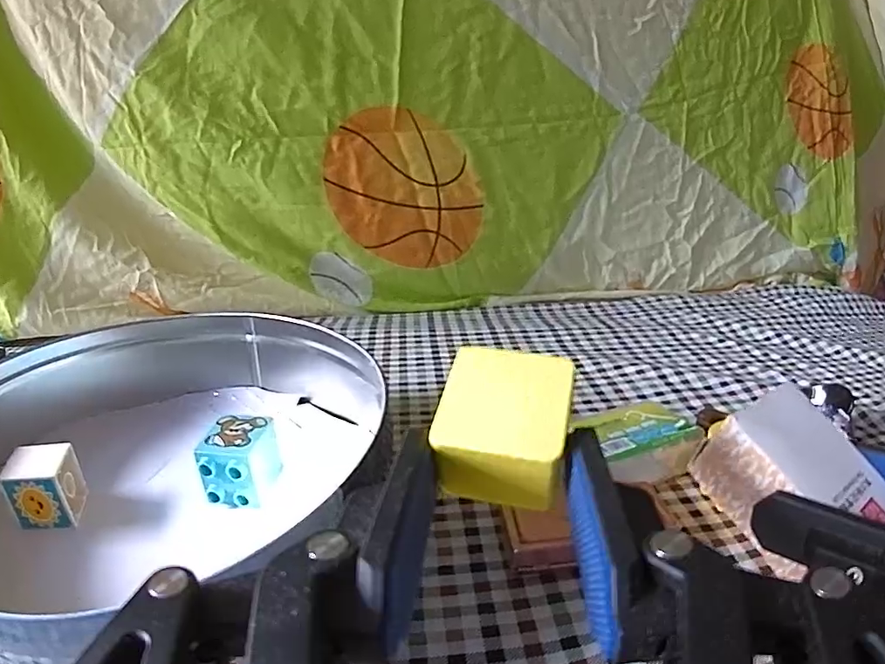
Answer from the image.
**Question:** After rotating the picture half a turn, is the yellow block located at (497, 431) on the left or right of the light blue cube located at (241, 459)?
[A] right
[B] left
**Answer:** [B] left

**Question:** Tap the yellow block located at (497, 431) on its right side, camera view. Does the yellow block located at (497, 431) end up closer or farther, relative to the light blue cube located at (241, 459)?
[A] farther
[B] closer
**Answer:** [B] closer

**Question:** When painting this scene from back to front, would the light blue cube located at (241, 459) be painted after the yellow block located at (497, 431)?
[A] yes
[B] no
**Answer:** [B] no

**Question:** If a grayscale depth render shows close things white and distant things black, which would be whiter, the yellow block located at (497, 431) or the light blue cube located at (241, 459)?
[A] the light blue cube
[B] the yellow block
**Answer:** [B] the yellow block

